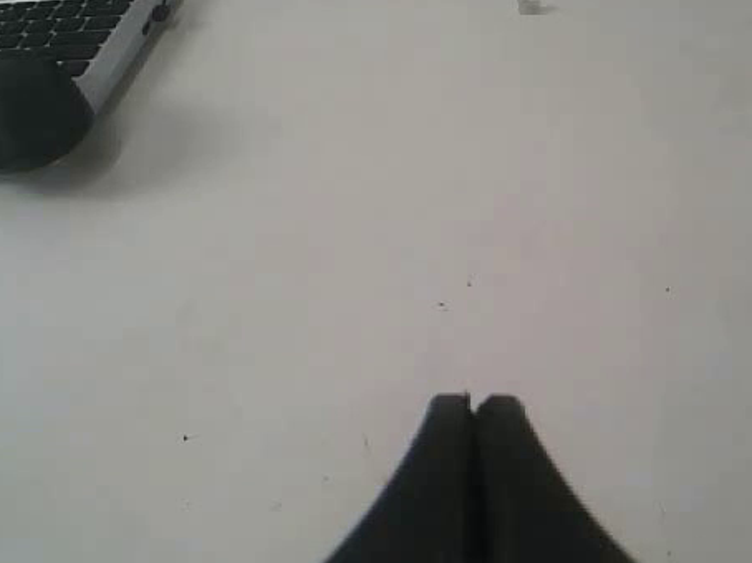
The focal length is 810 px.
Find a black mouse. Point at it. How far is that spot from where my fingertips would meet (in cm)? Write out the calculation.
Where the fingertips would meet: pixel (475, 453), depth: about 12.0 cm
Black mouse: pixel (20, 115), depth: about 36.3 cm
Forward = object depth - fingertip depth = 36.3 - 12.0 = 24.3 cm
Right of the fingertips: about -19.7 cm
Down from the fingertips: about -8.5 cm
Straight-line distance = sqrt(forward^2 + right^2 + down^2) = sqrt(24.3^2 + (-19.7)^2 + (-8.5)^2) = 32.4 cm
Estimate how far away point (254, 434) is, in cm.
27.6
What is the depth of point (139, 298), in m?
0.33
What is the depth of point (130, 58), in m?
0.47
